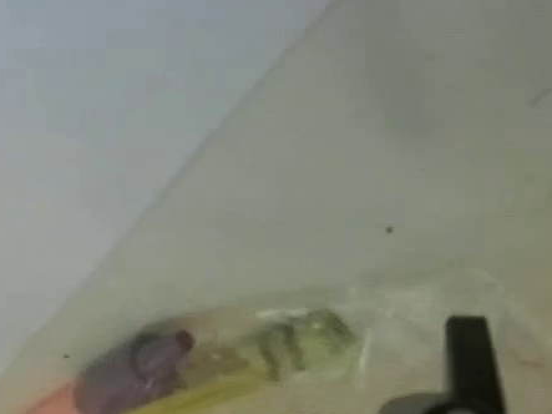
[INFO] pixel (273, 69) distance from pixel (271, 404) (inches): 4.0
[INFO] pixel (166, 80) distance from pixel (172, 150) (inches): 0.6
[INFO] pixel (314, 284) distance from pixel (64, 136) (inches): 2.9
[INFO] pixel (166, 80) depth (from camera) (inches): 4.7
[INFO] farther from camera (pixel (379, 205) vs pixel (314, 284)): pixel (314, 284)
